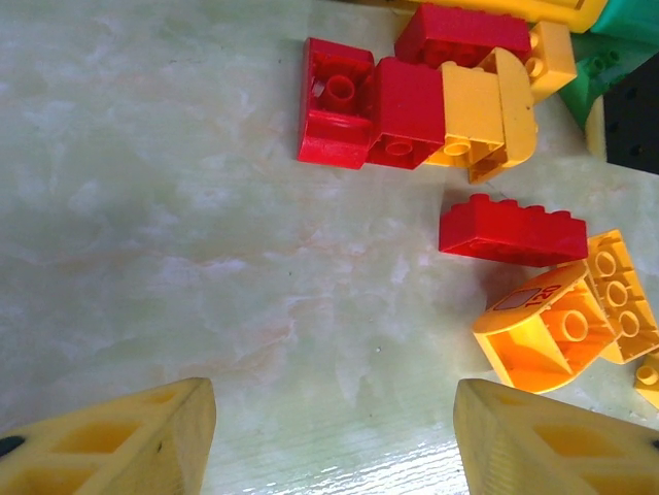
Prompt: How far away from the viewer does the point at (595,390) sit? Report lengths in cm. Leave out the unit.
Response: 21.7

Prompt: Estimate depth: the point at (336,458). Report lengths in cm. Leave out the unit.
Response: 17.4

Prompt: Distance between the point at (416,251) and the point at (85,266) please
Report lengths in cm. Leave out the unit.
Response: 14.8

Prompt: Given the point at (85,266) and the point at (590,27), return the one closer to the camera.
Response: point at (85,266)

Prompt: Report the point-to-point distance between the point at (595,390) and the point at (603,146). Report lengths in cm. Leave out the unit.
Response: 13.2

Prompt: Not the pixel distance, the real one: how far is the point at (336,458) from the point at (590,27)? Report lengths in cm. Leave out the unit.
Response: 27.0

Prompt: For this image, determine the depth of the point at (437,226). Report lengths in cm. Leave out the unit.
Response: 21.0

Prompt: For this image, determine the depth of the point at (603,146). Report lengths in cm. Leave out the unit.
Response: 21.7

